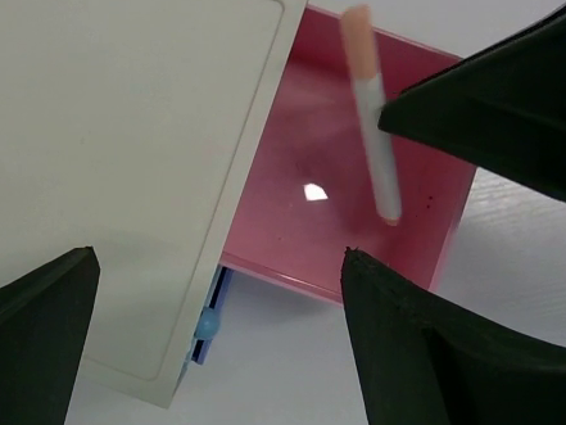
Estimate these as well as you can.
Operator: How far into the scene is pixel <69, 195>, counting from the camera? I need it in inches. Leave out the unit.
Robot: 10.0
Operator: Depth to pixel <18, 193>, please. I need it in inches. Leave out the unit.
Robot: 9.9
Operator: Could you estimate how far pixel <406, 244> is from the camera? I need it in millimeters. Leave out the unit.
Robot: 319
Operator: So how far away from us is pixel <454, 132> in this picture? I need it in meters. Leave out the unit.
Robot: 0.210
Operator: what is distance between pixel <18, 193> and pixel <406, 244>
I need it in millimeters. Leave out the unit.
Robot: 226
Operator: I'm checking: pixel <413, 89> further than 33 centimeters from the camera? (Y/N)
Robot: N
